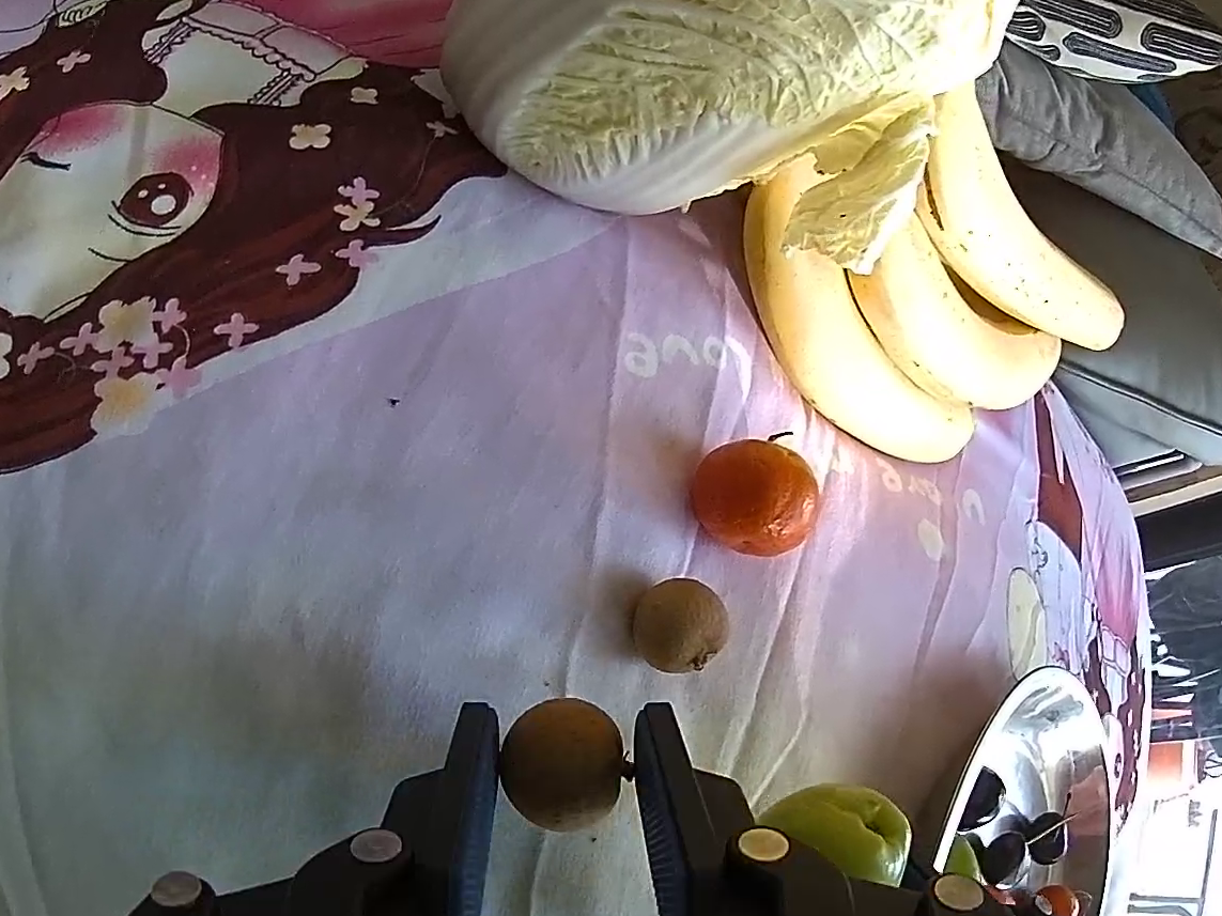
The tangerine measures 4 cm across.
Measured from the camera, the farther of the tangerine and the small brown longan is the tangerine.
As the crow flies, the small brown longan at (563, 762) to the tangerine at (756, 497) is 10 cm.
